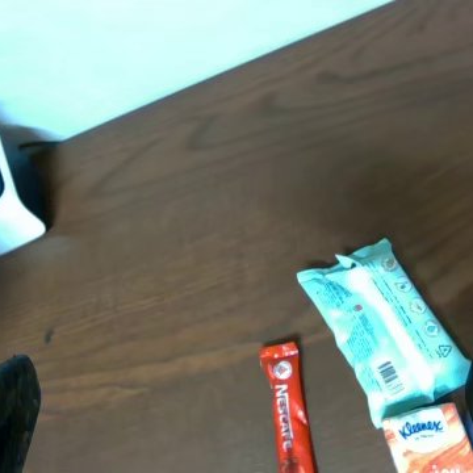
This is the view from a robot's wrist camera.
The distance separating the red stick packet at column 279, row 356 from the fingertips is 281 millimeters.
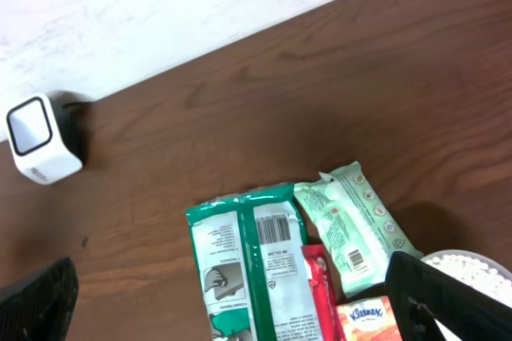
The distance separating the pale green packet at column 362, row 235 from the fingertips is 270 millimeters.
